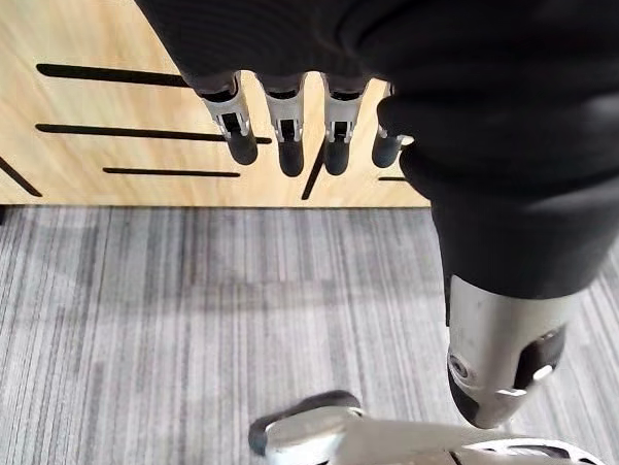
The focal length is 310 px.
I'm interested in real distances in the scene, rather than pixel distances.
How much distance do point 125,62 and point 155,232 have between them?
0.374 metres

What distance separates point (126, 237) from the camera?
626 mm

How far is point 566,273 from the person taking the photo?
62 mm

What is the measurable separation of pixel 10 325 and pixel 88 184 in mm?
265

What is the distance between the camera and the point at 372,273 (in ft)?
2.303

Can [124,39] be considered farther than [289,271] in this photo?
No

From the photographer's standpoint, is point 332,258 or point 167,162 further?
point 332,258

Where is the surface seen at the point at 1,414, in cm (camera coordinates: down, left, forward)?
(27.8, 47.0, 47.2)

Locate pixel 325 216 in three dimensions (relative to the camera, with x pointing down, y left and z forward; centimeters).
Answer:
(-3.8, -4.0, 73.9)

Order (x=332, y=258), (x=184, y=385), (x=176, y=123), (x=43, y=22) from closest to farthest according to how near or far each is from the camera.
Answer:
1. (x=43, y=22)
2. (x=176, y=123)
3. (x=184, y=385)
4. (x=332, y=258)

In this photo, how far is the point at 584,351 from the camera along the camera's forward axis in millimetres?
716

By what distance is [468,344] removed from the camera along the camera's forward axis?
0.087m

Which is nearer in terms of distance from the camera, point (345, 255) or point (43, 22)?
point (43, 22)

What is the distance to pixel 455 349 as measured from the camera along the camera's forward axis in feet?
0.306

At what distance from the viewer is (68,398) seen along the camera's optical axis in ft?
1.632

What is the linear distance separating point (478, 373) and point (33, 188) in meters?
0.704

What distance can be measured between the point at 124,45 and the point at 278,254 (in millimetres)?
437

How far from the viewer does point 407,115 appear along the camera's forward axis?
0.064 meters

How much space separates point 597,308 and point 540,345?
989mm

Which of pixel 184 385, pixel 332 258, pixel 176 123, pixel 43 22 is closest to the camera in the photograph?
pixel 43 22

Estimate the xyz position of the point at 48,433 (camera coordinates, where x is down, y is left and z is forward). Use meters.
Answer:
(0.307, 0.398, 0.473)

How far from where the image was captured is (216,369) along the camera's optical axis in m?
0.552

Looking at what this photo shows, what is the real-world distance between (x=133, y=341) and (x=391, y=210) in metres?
0.623
